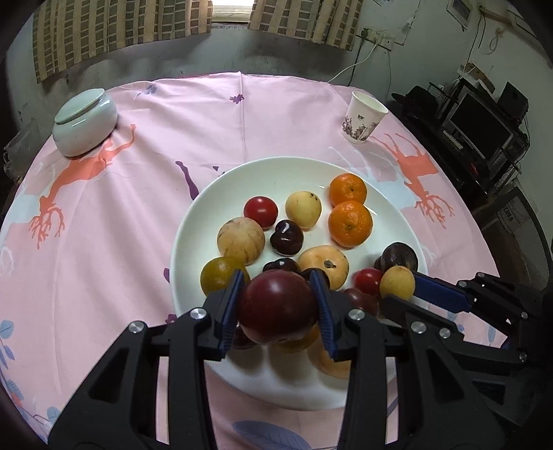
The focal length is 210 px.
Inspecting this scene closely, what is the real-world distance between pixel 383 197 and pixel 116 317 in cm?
32.1

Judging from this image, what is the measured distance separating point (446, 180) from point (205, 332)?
50.6 cm

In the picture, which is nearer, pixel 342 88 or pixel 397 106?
pixel 342 88

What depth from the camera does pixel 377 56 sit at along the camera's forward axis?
800mm

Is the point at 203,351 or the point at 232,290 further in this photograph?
the point at 232,290

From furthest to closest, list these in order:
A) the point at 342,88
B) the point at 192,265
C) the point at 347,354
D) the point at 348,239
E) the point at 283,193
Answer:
the point at 342,88 > the point at 283,193 > the point at 348,239 > the point at 192,265 > the point at 347,354

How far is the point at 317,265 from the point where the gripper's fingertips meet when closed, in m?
0.054

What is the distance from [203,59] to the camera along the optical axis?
0.709 metres

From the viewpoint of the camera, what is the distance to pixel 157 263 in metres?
0.173

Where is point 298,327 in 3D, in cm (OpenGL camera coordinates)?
(1.0, -4.9, -8.7)

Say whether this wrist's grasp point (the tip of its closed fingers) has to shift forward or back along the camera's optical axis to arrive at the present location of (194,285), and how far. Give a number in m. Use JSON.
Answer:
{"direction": "forward", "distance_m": 0.027}

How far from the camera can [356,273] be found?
0.630 ft

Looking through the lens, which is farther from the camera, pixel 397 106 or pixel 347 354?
pixel 397 106

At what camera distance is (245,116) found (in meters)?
0.340

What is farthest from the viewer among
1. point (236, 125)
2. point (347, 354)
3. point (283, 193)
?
point (236, 125)

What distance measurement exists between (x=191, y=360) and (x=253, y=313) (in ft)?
0.126

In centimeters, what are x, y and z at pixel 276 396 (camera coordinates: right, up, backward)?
(0.0, -12.6, -11.2)

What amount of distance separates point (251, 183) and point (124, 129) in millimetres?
271

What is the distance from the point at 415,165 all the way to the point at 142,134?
1.614 ft

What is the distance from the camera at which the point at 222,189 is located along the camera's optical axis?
8.09 inches

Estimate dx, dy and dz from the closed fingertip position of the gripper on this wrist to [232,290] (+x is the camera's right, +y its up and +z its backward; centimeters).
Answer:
(-2.1, 0.0, 3.3)

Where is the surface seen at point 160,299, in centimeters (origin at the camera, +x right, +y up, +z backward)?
(-10.2, -7.0, -15.8)

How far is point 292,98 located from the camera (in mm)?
408

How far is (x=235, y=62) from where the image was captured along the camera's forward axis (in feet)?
2.513

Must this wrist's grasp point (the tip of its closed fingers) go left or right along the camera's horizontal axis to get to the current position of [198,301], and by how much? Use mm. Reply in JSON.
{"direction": "left", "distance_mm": 62}

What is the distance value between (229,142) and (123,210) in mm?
178

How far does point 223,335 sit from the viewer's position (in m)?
0.072
